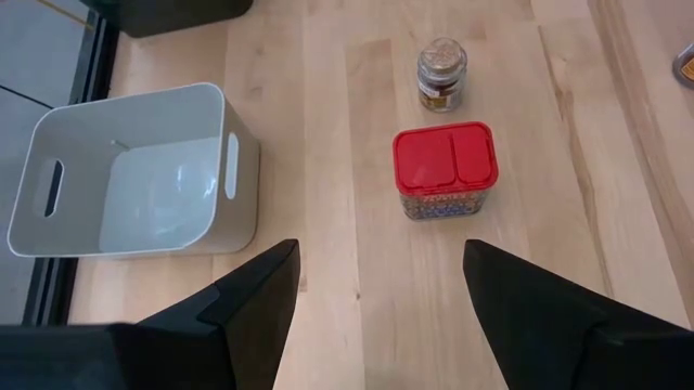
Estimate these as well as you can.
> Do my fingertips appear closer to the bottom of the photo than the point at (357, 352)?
No.
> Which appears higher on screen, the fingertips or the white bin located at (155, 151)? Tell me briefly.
The white bin located at (155, 151) is higher in the image.
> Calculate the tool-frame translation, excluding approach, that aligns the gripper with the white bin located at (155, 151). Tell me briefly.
You'd move 223 mm left and 26 mm down.
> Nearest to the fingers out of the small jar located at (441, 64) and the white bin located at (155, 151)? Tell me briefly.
The answer is the small jar.
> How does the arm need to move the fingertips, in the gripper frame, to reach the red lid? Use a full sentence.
Move the gripper 52 mm right, 2 mm up and 130 mm forward.
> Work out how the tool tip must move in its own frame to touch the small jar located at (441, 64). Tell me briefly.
You'd move 61 mm right, 61 mm up and 198 mm forward.
